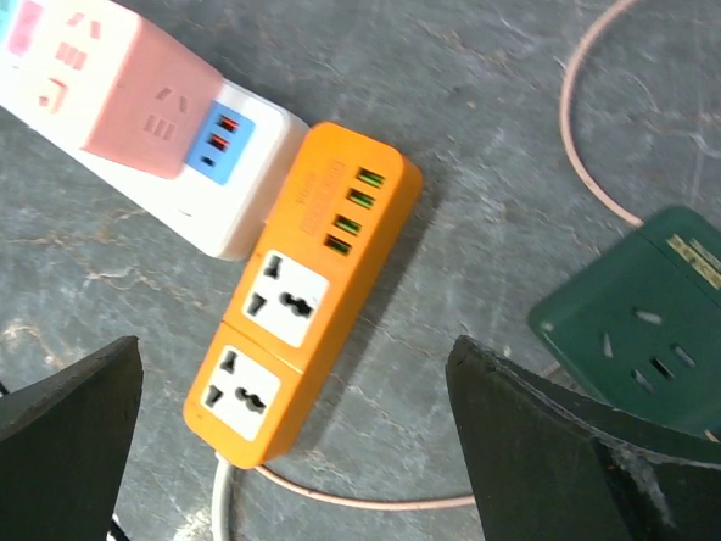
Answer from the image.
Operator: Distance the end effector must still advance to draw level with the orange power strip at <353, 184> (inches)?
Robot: Still 3.7 in.
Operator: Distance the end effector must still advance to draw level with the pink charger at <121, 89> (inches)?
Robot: Still 4.5 in.
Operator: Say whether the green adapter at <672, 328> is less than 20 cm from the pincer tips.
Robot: yes
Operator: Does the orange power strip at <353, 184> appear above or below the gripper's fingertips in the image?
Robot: The orange power strip at <353, 184> appears above the gripper's fingertips in the image.
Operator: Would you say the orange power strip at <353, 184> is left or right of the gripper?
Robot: That's right.
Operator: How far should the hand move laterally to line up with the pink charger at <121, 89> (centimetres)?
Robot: Roughly 7.1 cm left for the pink charger at <121, 89>.
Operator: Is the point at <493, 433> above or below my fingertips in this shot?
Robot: In the shot, the point at <493, 433> is below the fingertips.
